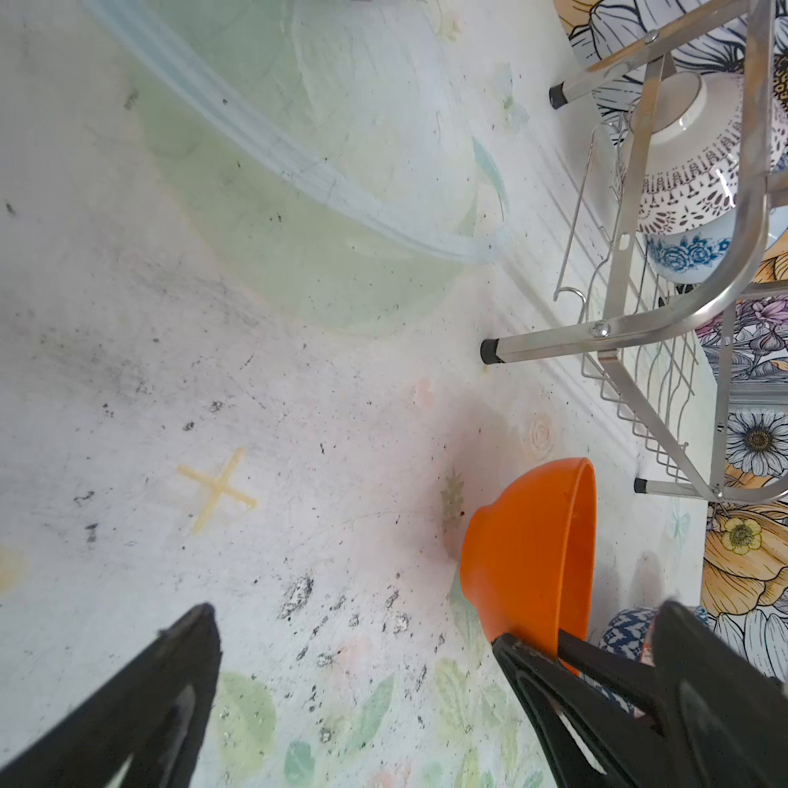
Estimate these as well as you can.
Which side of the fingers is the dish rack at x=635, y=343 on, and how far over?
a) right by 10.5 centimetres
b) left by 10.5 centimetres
a)

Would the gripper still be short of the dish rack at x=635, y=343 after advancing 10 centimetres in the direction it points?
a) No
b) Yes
b)

